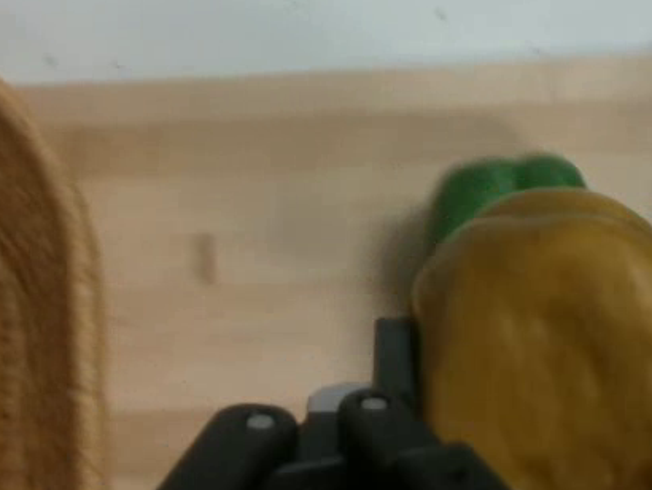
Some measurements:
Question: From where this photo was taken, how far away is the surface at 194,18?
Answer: 16.2 in

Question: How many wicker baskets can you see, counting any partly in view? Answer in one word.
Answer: One

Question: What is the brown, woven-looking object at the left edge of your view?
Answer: A wicker basket

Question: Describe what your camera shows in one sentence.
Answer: Black gripper fingers are over a light wooden surface, with a yellow-orange object with a green part on the right and the edge of a brown wicker basket on the left.

